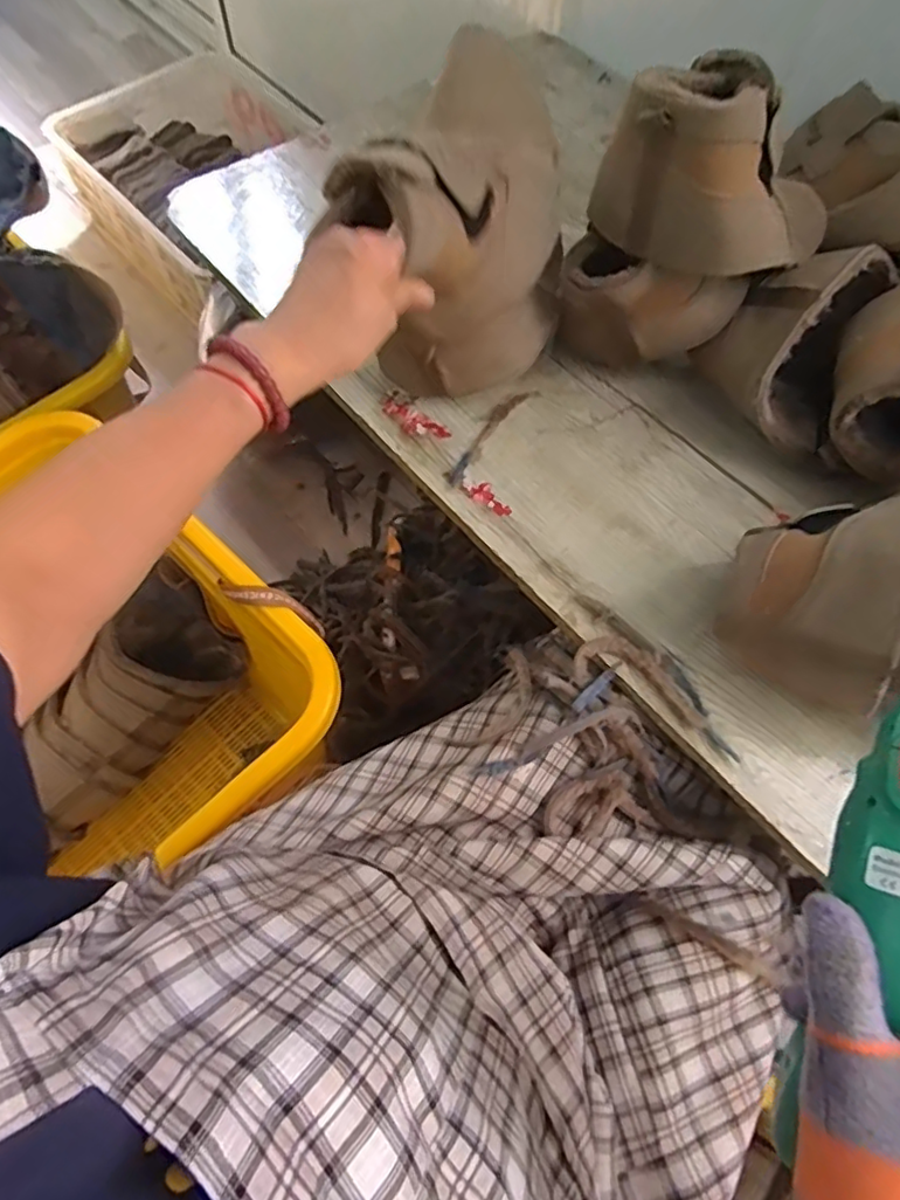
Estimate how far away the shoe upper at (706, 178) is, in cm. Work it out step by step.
Endpoints: (587, 209), (825, 209)
True size ~ 17.1 cm
Apparent size = 825 - 587 = 238 px
Focal length ~ 660 px
Depth = focal length * true size / apparent size = 660 * 17.1 / 238 = 47.4 cm
